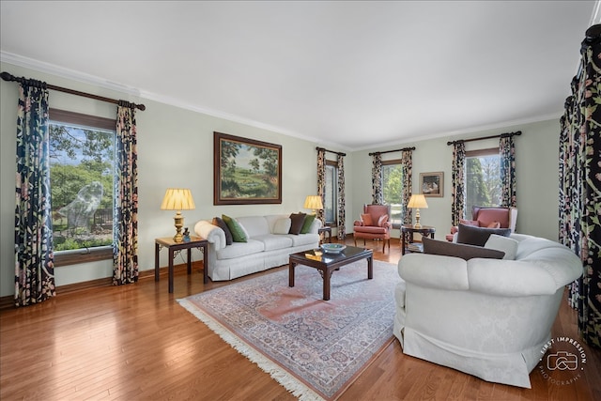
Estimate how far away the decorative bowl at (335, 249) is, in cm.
383.7
